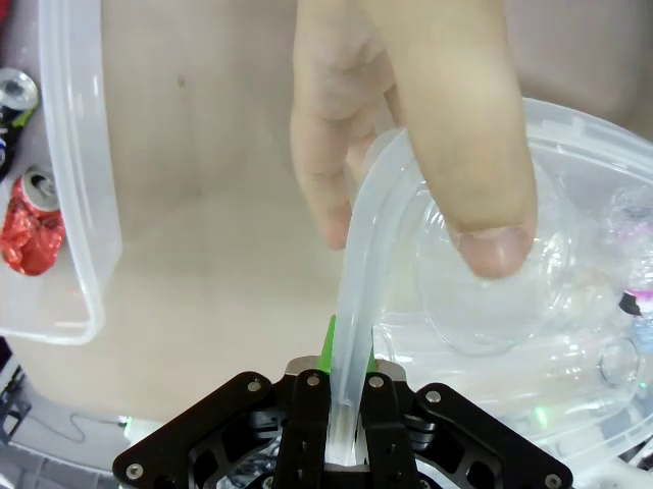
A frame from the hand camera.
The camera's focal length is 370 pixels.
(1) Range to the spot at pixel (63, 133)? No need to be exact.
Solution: 16 centimetres
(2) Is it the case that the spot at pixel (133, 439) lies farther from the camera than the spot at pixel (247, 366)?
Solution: yes
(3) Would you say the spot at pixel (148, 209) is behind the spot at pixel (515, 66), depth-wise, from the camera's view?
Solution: yes
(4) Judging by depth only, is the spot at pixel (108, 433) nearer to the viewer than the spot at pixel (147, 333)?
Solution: no
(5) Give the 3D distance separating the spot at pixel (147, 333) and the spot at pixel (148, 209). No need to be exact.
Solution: 15 centimetres
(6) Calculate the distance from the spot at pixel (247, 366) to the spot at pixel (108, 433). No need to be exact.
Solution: 226 centimetres
